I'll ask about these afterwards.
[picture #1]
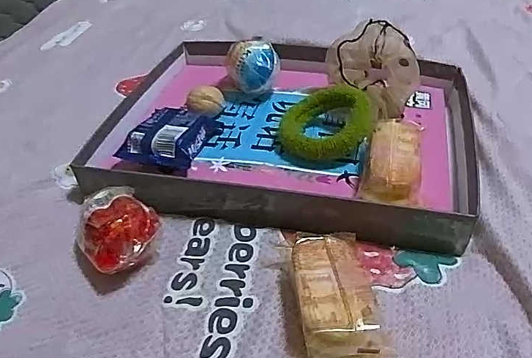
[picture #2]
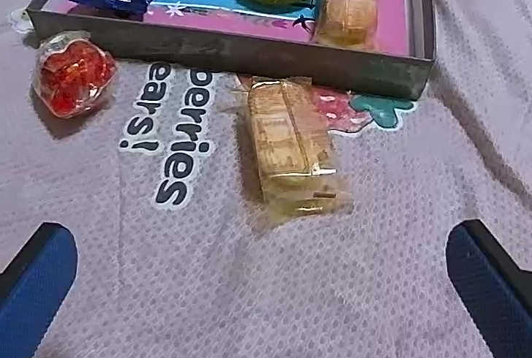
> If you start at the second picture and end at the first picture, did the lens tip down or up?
Up.
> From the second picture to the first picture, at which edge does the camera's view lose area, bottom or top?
Bottom.
